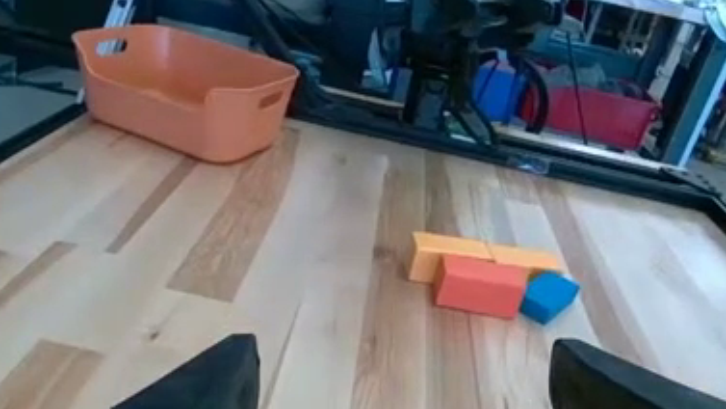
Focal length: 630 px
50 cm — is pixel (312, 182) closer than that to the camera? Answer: no
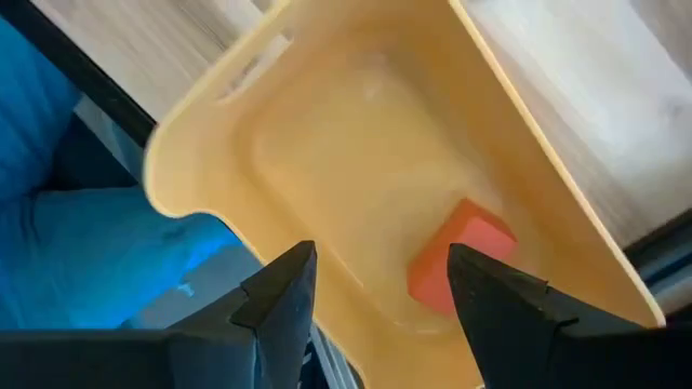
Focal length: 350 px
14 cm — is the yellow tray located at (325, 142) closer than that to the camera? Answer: no
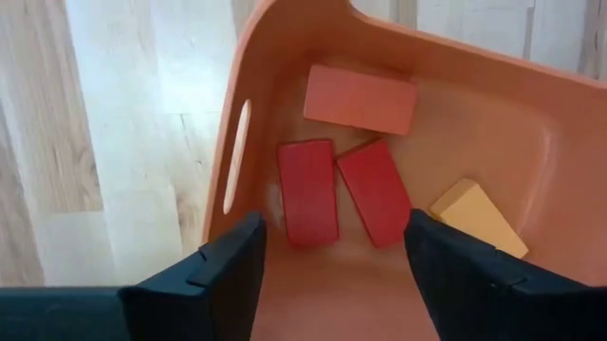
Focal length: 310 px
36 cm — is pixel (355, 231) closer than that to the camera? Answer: yes
